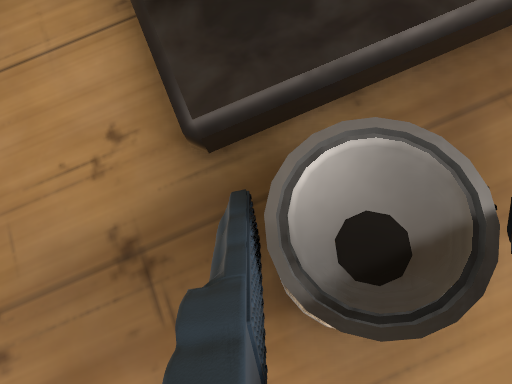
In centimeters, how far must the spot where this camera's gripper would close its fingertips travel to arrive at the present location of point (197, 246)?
5.9

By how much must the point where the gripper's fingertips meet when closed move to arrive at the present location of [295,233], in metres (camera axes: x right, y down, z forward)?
(0.016, 0.004, -0.042)

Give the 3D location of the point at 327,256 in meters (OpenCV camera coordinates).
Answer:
(0.029, 0.026, 0.157)

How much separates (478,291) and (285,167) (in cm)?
8.9

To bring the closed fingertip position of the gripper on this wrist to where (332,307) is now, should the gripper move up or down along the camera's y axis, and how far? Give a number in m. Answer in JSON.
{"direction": "down", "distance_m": 0.032}

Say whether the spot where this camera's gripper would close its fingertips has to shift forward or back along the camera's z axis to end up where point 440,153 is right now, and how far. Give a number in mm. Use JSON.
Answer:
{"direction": "back", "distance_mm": 38}

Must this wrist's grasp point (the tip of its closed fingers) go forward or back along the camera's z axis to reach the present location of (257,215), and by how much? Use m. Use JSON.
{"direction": "forward", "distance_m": 0.043}

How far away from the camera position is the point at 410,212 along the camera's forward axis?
0.523ft

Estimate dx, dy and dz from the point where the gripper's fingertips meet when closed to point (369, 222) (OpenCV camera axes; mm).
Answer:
(47, -1, -44)

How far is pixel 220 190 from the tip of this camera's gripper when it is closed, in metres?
0.058

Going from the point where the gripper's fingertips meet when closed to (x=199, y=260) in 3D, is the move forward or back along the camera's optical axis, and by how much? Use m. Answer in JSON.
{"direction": "forward", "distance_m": 0.038}

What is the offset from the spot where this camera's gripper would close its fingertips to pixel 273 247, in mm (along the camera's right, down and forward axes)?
(7, 9, -45)

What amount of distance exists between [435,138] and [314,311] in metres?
0.090

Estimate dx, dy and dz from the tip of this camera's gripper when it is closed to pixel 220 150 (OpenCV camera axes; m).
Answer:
(-0.024, -0.042, 0.059)

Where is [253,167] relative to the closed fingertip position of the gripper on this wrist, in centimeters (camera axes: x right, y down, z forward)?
(-0.2, -3.0, 5.3)

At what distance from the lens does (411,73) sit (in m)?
0.266

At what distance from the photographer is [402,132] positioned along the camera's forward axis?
0.169 meters

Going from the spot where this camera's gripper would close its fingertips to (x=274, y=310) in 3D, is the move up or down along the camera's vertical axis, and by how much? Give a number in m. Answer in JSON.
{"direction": "down", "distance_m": 0.056}

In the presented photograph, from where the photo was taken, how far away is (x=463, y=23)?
0.236 meters

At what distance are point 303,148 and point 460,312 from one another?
0.292 ft
